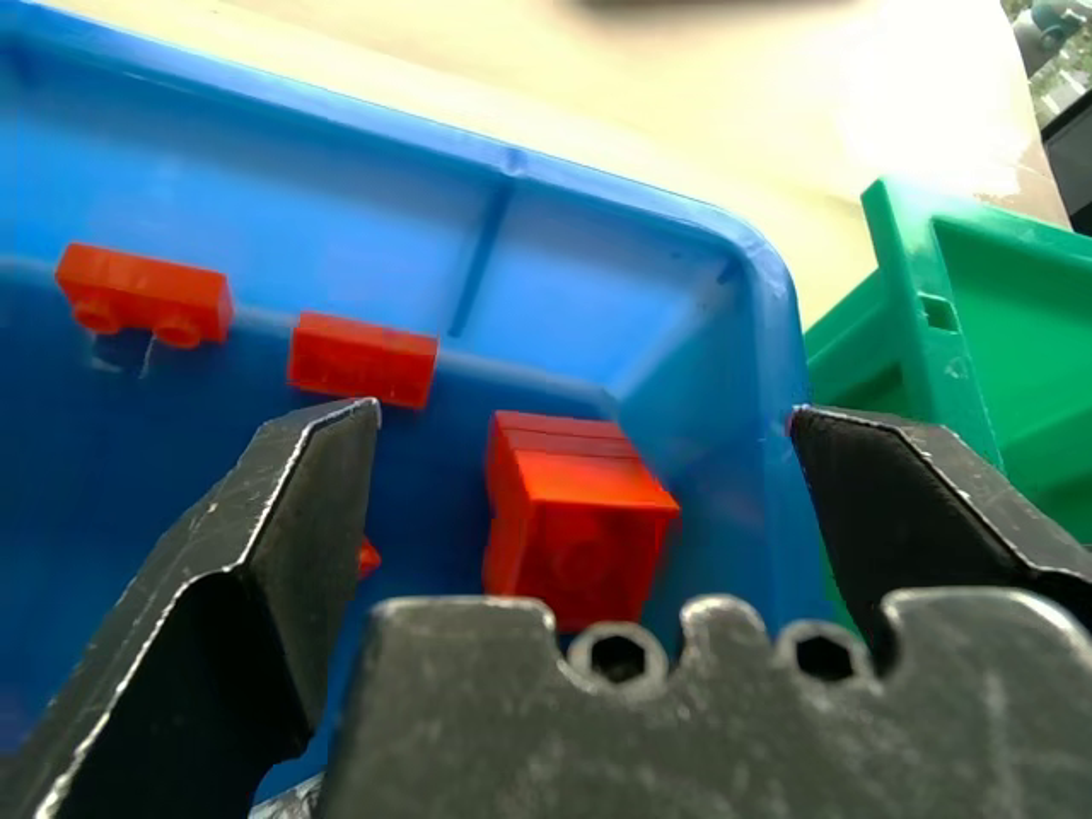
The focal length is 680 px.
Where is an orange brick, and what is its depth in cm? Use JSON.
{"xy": [570, 512], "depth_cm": 13.2}
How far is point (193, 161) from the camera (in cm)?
12.9
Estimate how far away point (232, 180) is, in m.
0.133
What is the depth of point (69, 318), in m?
0.155
